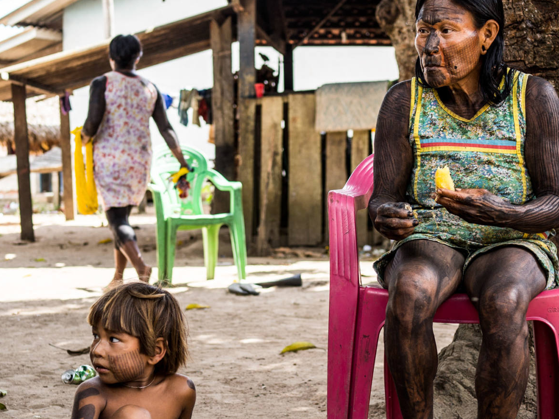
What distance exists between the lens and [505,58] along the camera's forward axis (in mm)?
3015

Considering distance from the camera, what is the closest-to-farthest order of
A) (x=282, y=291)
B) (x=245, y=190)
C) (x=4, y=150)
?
(x=282, y=291) < (x=245, y=190) < (x=4, y=150)

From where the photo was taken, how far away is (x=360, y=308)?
252cm

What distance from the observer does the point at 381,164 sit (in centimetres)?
261

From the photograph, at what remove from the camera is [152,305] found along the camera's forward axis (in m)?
2.24

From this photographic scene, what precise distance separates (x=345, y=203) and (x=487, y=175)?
0.42m

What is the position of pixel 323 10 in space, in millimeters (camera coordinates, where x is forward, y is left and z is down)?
(11969, -597, -2649)

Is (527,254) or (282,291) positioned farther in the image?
(282,291)

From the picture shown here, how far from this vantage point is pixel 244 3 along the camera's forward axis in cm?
939

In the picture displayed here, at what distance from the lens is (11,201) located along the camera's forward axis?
22.4m

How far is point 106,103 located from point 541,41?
3.93 m

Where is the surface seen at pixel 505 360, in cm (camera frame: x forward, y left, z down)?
(221, -57, 38)

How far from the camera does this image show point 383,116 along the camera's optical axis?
263 centimetres

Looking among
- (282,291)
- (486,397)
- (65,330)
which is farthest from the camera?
(282,291)

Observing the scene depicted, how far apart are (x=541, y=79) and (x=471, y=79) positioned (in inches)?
7.8

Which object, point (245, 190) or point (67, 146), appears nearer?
point (245, 190)

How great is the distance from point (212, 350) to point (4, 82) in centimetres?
721

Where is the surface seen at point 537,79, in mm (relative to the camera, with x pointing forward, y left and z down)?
(2535, -743, -375)

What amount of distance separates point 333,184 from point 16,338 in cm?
491

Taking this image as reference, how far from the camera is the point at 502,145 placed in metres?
2.52

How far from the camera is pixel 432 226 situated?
8.35 ft

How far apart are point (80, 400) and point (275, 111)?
7386 millimetres
